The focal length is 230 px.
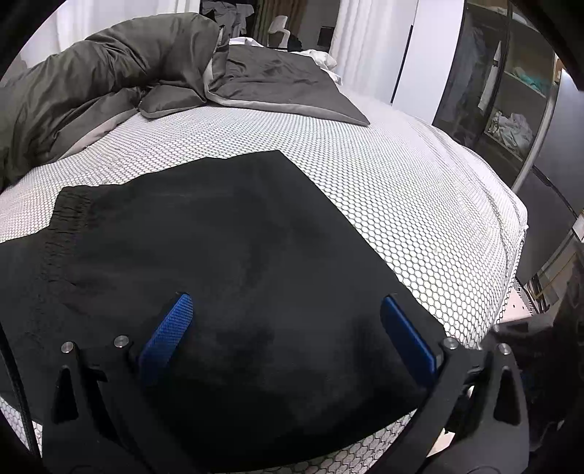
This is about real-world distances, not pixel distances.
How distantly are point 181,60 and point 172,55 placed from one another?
0.041 meters

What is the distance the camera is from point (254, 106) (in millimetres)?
567

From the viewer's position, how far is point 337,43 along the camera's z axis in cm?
172.6

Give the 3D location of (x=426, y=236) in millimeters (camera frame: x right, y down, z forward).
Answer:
(201, 5, 281)

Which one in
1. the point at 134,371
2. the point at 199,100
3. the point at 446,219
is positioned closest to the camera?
the point at 134,371

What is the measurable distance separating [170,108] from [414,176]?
26.19 inches

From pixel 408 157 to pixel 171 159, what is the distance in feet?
1.663

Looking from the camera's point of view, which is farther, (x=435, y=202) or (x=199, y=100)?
(x=199, y=100)

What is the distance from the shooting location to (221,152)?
1.253 ft

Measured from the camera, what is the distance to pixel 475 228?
306 millimetres

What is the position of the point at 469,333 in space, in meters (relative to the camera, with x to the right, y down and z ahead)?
(0.209, 0.115, 0.176)

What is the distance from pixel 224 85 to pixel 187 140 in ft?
1.217

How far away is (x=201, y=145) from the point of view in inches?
15.62

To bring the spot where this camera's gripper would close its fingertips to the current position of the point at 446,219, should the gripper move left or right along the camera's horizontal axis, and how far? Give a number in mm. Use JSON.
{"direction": "right", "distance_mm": 272}

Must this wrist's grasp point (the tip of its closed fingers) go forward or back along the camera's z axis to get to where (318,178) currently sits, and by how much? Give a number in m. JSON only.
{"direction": "forward", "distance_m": 0.223}

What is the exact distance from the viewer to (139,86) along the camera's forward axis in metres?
0.530

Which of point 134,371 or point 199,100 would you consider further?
point 199,100

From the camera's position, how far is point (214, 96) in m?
0.586

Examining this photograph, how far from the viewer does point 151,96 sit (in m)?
0.515

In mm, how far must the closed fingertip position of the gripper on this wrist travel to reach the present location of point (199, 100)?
705

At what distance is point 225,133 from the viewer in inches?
17.22

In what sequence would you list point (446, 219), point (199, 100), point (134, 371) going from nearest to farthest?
point (134, 371) < point (446, 219) < point (199, 100)

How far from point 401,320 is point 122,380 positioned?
0.372 feet

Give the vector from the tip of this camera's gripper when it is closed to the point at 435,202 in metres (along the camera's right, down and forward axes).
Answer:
(0.269, -0.089, 0.211)

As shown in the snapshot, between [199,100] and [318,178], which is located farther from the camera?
[199,100]

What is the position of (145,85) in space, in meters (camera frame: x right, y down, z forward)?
(-0.491, -0.512, 0.543)
